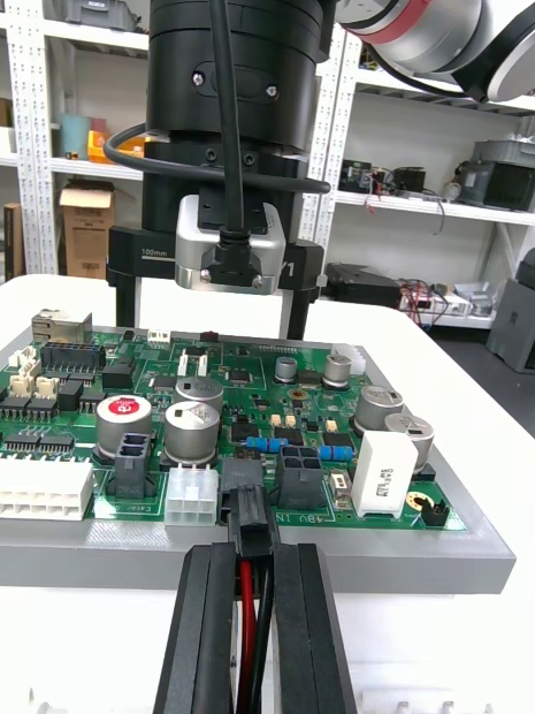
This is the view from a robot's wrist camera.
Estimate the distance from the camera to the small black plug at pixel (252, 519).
11.2 cm
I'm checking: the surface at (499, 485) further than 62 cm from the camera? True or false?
False
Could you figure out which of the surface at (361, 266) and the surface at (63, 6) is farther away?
The surface at (361, 266)
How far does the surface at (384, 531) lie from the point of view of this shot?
13.8 cm
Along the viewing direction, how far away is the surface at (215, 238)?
17.8 cm
